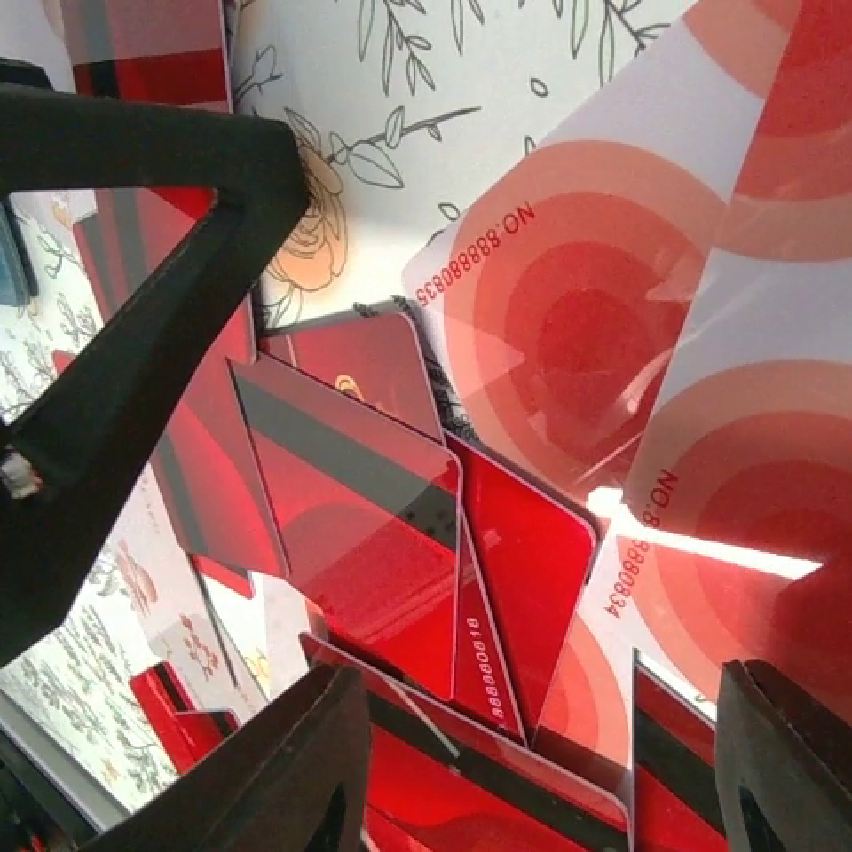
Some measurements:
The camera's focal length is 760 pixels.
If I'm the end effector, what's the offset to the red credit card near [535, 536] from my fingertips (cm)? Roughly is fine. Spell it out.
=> left zero centimetres, up one centimetre, forward three centimetres
